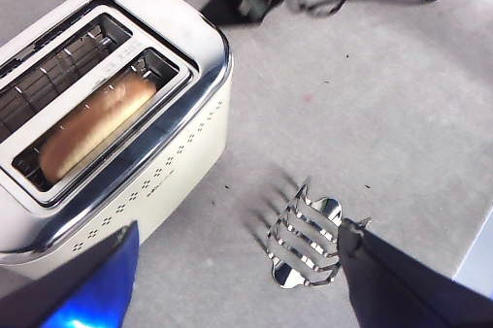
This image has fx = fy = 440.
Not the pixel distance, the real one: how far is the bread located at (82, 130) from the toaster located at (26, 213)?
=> About 69 mm.
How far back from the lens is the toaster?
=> About 305 mm.
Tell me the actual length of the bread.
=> About 101 mm.
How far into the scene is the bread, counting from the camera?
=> About 321 mm.
